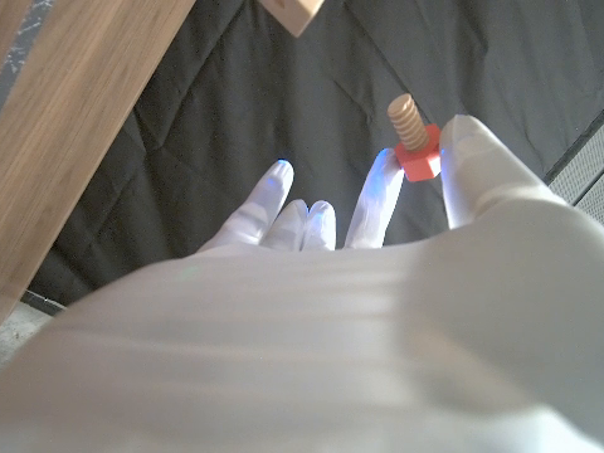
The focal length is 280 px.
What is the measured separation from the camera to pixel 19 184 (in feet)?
1.166

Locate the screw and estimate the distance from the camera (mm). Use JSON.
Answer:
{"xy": [412, 139], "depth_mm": 122}

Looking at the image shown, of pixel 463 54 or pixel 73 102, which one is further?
pixel 463 54

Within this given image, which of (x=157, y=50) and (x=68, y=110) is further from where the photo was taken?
(x=157, y=50)

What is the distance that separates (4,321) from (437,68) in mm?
929

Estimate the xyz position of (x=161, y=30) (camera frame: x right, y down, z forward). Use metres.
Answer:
(-0.194, -0.254, 0.424)

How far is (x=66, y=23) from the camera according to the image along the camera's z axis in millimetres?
274

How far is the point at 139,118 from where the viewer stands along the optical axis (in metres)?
0.505

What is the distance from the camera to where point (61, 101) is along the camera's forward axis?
0.331m

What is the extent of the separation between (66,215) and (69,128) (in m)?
0.206

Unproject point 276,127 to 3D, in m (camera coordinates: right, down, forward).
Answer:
(-0.045, -0.171, 0.539)

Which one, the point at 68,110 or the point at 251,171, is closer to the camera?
the point at 68,110

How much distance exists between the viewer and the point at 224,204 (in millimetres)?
571

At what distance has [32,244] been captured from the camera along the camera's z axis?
469mm

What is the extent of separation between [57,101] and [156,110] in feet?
0.624

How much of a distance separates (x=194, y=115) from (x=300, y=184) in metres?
0.218

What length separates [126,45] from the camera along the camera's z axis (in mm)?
375

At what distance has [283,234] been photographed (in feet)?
0.473
